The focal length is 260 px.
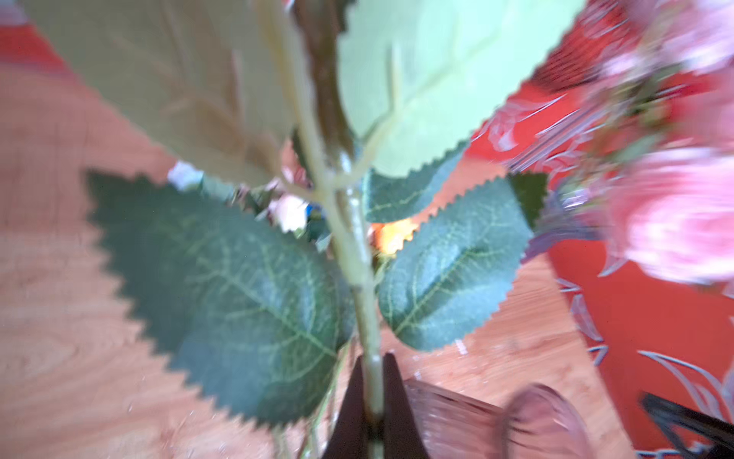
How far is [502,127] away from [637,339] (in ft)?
1.825

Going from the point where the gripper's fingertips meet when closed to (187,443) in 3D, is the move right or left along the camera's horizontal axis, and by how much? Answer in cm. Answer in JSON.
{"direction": "left", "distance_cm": 18.6}

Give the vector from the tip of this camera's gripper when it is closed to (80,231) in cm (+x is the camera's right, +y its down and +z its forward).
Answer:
(-33.1, -3.9, 19.6)

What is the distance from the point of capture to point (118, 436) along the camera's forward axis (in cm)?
24.1

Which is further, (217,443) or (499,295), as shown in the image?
(217,443)

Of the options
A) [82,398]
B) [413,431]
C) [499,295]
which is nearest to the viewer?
[413,431]

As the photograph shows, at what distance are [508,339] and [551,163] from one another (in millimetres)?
515

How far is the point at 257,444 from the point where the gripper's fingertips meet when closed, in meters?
0.286

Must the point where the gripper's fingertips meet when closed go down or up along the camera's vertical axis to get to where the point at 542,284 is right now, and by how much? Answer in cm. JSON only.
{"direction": "down", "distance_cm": 9.4}

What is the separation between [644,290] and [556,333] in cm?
21.7

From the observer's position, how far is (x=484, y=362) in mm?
457

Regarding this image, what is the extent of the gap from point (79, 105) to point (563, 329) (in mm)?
946

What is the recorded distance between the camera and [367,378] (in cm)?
7.7

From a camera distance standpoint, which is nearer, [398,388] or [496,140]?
[398,388]

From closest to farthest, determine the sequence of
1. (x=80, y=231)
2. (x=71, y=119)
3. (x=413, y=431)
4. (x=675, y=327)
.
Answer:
(x=413, y=431)
(x=80, y=231)
(x=71, y=119)
(x=675, y=327)

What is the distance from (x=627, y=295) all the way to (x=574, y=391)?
25.7 centimetres

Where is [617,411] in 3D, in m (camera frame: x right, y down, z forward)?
(0.581, 0.427, 0.613)

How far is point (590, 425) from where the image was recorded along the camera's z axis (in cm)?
50.6

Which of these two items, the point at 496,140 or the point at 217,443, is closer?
the point at 217,443

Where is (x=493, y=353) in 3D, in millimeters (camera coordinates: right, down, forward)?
(221, 228, 474)

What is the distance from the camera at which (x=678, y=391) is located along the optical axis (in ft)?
1.740

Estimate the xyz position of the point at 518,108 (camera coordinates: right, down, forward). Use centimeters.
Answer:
(35.3, -25.5, 62.7)

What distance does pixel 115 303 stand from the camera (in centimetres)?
27.8

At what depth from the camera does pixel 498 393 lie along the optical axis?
1.452 ft

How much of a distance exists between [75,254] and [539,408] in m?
0.476

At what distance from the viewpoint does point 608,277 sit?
63.3 cm

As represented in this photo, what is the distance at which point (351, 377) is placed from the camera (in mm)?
80
